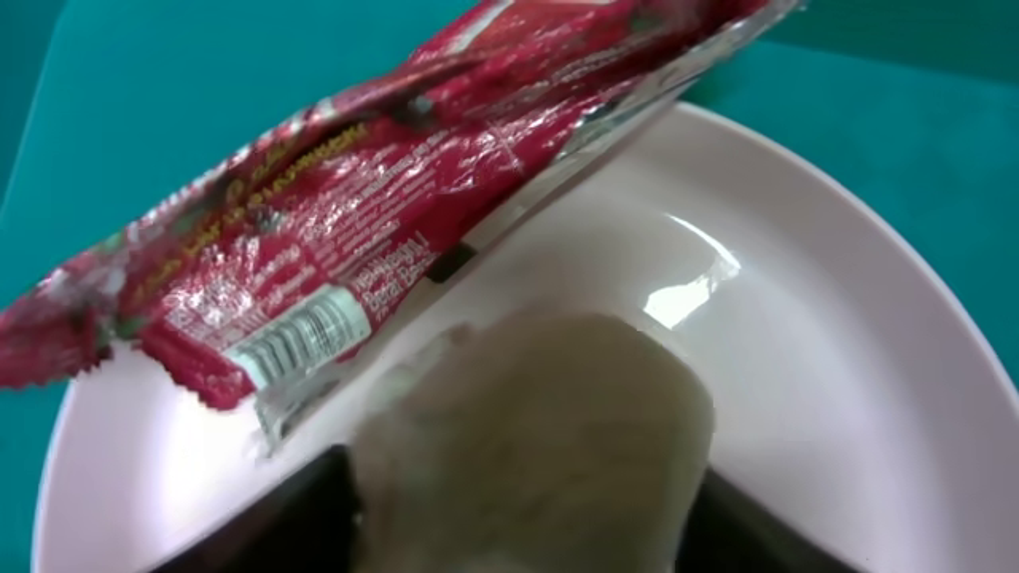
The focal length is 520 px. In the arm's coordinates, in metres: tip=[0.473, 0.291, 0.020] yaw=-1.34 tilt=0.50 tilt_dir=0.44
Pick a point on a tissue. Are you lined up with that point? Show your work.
Tissue: at (542, 430)
Going straight down, the gripper lands at: (503, 474)
Gap right in the picture ≈ 0.007 m
Gap up in the picture ≈ 0.008 m
Picture right, in the arm's axes = (cos(yaw), sin(yaw)) = (cos(-1.34), sin(-1.34)) = (0.229, -0.973)
Picture up, in the arm's axes = (-sin(yaw), cos(yaw)) = (0.973, 0.229)
Move = gap right × picture right + gap up × picture up = 0.007 × (0.229, -0.973) + 0.008 × (0.973, 0.229) = (0.009, -0.005) m
Target = tip + move = (0.473, 0.291) + (0.009, -0.005) = (0.482, 0.286) m
Length of the move = √(0.009² + (-0.005)²) = 0.010 m
Lined up (within 0.02 m)? 0.010 < 0.02, so yes
